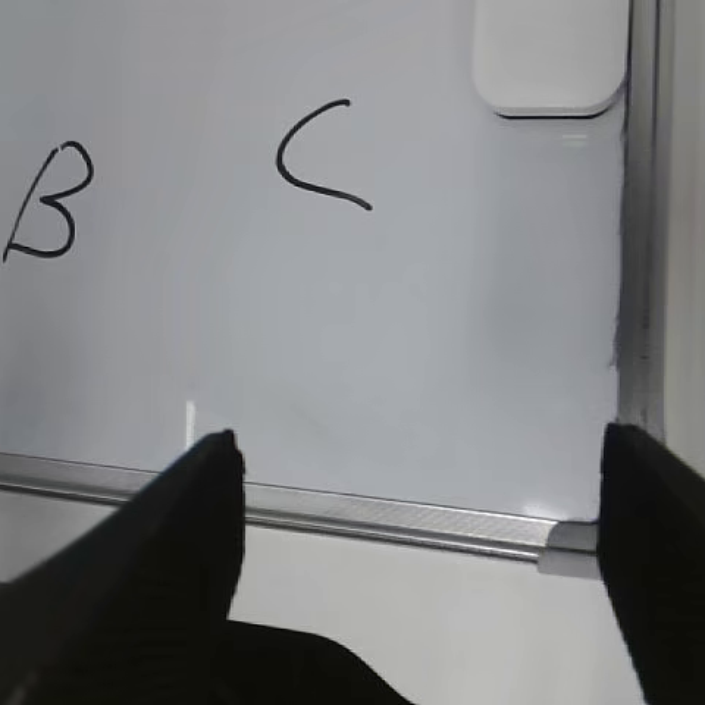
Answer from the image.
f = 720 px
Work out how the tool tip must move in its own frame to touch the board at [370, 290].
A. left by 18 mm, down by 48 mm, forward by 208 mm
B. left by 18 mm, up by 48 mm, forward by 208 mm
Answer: A
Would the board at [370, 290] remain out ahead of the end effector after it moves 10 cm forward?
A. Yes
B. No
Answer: A
